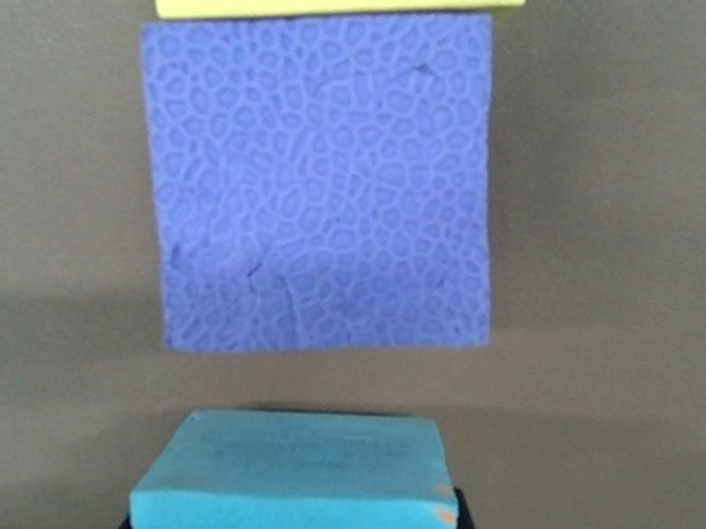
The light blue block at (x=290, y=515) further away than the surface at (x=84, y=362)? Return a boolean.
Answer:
false
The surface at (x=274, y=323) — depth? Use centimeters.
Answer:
Close to 13.5 cm.
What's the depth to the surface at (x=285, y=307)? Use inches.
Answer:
The depth is 5.3 in.
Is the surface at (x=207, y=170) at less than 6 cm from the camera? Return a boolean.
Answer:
false
